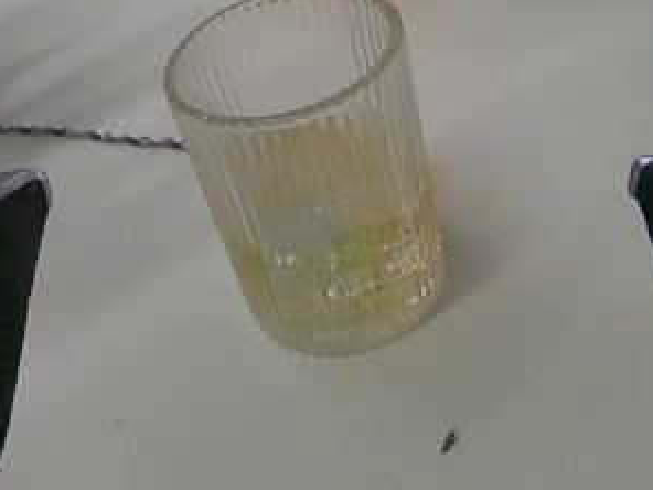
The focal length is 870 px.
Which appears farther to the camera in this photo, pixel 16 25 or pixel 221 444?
pixel 16 25

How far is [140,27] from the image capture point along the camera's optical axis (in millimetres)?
445

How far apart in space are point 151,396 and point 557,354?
12.1cm

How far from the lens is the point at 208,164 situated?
23.2cm

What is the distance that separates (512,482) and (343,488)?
0.043 meters

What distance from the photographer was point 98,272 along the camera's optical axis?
312 mm

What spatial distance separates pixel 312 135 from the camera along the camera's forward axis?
0.217m

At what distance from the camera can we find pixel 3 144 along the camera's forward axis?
38.4 cm

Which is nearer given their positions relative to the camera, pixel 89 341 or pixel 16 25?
pixel 89 341

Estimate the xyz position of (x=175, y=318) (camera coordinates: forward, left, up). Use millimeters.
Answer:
(291, 51, -24)

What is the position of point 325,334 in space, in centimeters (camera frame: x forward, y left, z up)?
(27.0, 0.1, -2.7)

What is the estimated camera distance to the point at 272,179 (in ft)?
0.751

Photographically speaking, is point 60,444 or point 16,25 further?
point 16,25

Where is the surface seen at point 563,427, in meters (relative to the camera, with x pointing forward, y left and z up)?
(0.240, -0.062, -0.047)

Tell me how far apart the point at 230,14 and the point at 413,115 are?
0.207 ft

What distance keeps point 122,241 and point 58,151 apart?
0.254 feet

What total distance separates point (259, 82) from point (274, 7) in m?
0.024

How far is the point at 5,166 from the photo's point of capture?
0.371 metres

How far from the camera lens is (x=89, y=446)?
0.854 feet

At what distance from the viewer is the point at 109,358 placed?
0.284m

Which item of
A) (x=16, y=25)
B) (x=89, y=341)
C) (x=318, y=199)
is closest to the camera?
(x=318, y=199)

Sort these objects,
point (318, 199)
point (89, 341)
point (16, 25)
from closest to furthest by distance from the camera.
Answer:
1. point (318, 199)
2. point (89, 341)
3. point (16, 25)

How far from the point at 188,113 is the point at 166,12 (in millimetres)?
253
